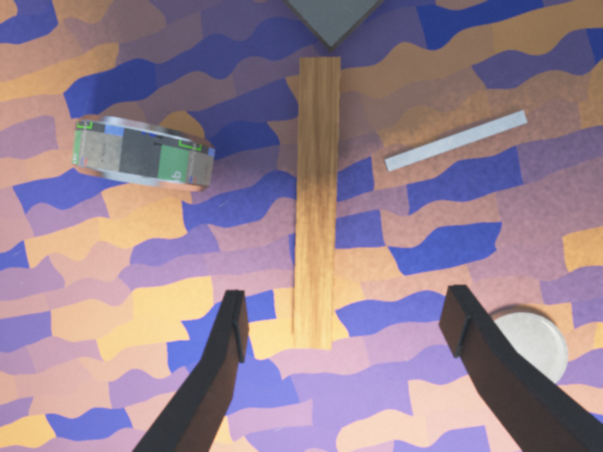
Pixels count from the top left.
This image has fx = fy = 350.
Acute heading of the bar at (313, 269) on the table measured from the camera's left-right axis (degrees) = 89
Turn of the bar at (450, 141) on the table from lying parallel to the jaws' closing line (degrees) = 18
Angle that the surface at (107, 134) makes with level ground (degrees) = 1
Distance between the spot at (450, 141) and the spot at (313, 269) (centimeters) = 13.5
